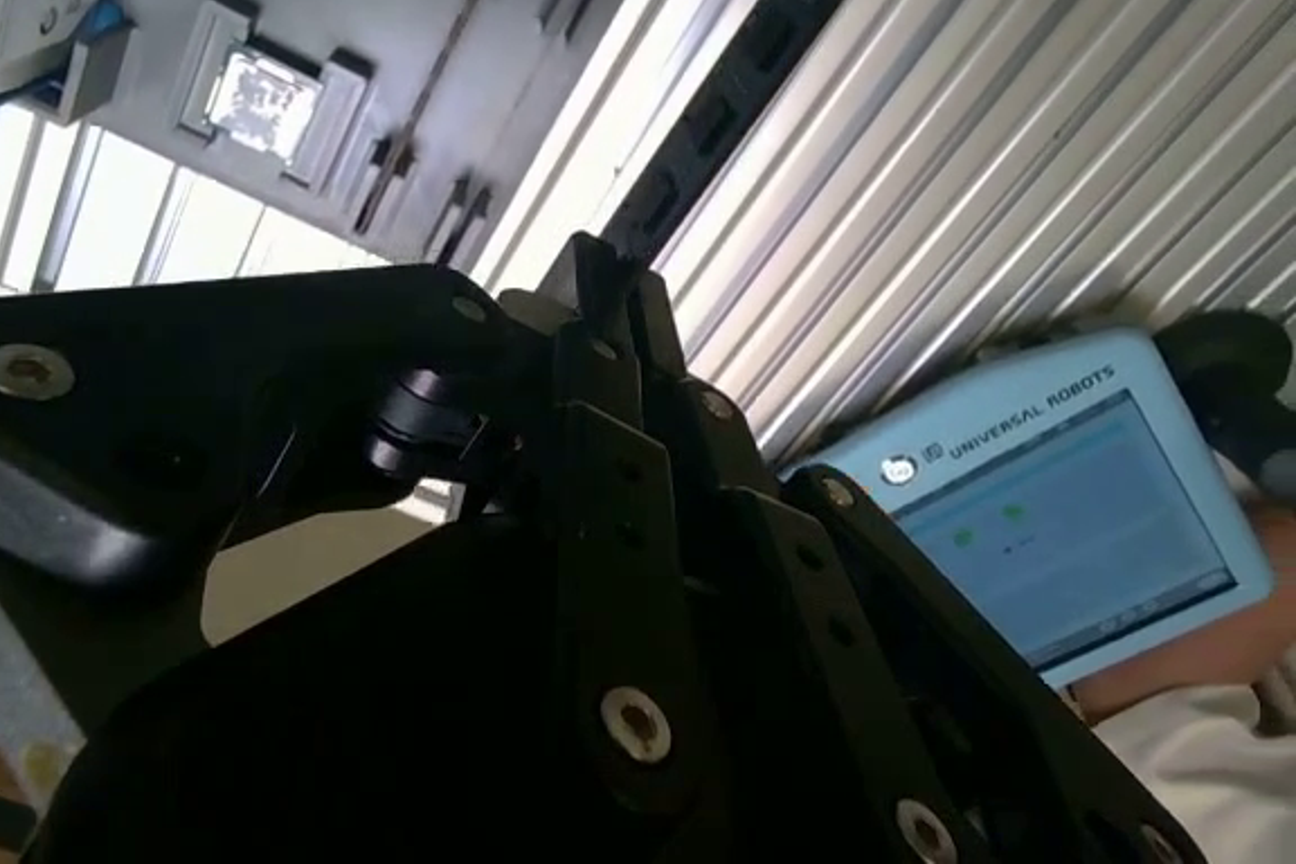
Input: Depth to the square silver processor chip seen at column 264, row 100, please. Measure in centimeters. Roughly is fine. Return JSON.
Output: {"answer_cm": 34}
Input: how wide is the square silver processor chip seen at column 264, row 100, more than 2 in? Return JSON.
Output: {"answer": false}
